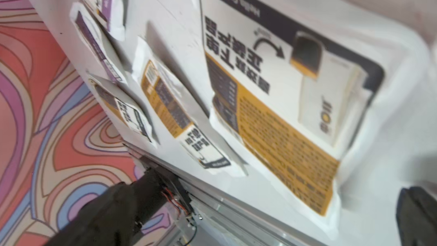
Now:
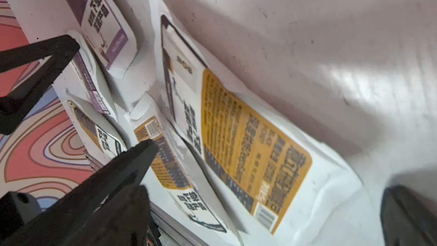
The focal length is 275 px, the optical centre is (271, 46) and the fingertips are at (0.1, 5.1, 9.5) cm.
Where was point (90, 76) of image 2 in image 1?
[97, 44]
